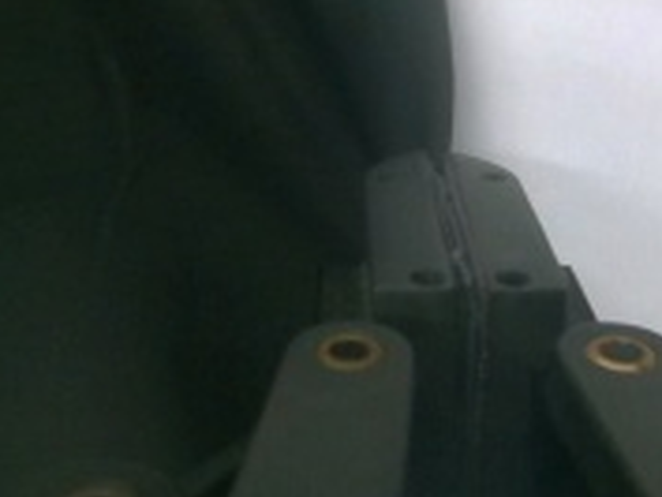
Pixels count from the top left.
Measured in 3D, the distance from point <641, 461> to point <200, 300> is 7.8cm.
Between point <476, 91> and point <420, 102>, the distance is 0.9cm.
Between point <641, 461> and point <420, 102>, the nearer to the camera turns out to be point <641, 461>.
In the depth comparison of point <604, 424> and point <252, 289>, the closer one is point <604, 424>.
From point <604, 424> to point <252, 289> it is 6.8cm.
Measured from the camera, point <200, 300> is 12.4cm away.
